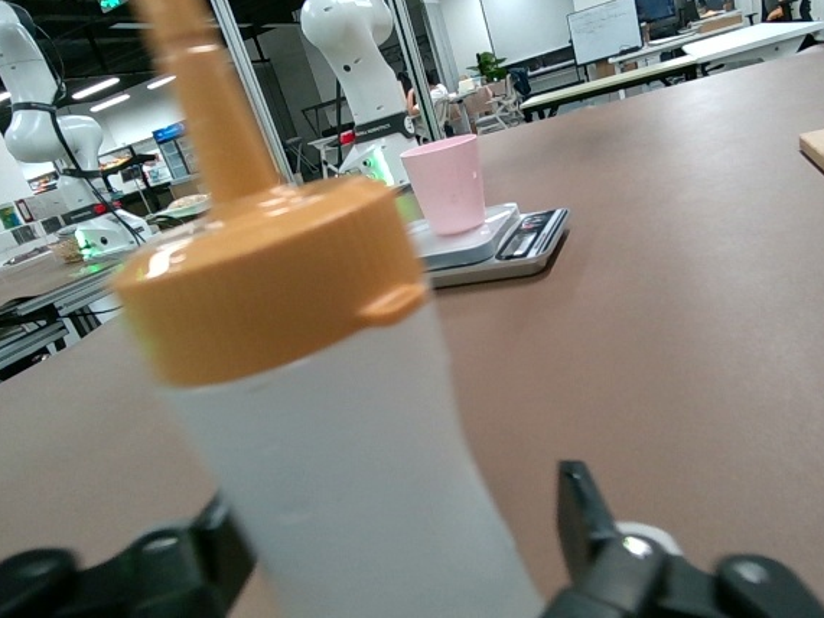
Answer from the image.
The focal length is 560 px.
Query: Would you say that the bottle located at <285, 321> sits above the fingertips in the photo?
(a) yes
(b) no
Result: (a)
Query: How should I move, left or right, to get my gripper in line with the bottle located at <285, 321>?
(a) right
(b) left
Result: (b)
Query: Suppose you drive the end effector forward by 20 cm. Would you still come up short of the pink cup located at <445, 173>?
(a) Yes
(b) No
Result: (a)
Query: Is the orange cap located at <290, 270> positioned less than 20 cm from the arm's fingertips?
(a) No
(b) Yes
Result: (b)
